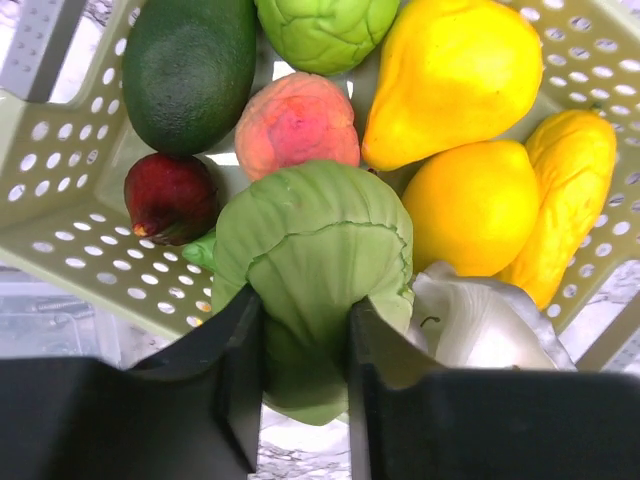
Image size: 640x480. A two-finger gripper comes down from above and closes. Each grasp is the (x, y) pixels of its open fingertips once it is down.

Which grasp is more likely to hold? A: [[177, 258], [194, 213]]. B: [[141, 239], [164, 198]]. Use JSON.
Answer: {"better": "B", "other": "misses"}

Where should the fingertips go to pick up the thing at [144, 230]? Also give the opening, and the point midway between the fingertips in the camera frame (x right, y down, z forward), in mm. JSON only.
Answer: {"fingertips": [[141, 248], [161, 188]], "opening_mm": 33, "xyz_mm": [-82, -12, 186]}

